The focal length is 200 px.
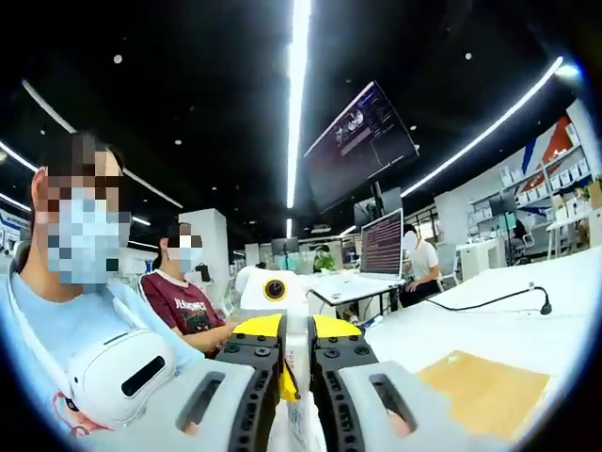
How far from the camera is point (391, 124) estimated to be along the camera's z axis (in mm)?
552

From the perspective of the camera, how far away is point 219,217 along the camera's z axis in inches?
184.49

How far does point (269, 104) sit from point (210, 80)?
80.3cm

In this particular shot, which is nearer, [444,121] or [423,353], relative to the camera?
[423,353]

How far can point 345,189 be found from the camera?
815 millimetres

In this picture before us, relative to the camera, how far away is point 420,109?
86.19 inches

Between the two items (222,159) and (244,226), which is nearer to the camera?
(222,159)

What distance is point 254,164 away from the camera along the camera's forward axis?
10.652ft

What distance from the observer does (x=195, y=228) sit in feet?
13.915

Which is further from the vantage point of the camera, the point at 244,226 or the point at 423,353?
the point at 244,226

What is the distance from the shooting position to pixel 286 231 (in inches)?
222.69

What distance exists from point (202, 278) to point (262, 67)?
3.857 meters

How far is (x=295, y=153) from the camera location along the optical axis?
8.876 ft

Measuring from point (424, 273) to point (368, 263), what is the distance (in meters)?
1.476

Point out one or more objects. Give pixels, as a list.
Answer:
- toothpaste tube [297, 363]

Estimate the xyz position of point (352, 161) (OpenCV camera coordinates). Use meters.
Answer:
(0.217, -0.260, 0.753)

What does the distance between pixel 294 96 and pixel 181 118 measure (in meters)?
1.495

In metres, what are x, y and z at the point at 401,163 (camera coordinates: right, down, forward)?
(0.334, -0.203, 0.562)
